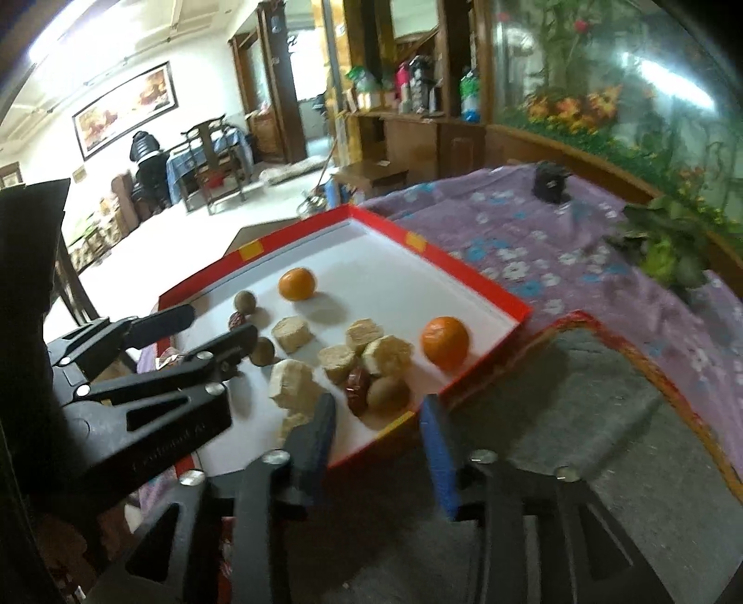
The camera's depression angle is 42 deg.
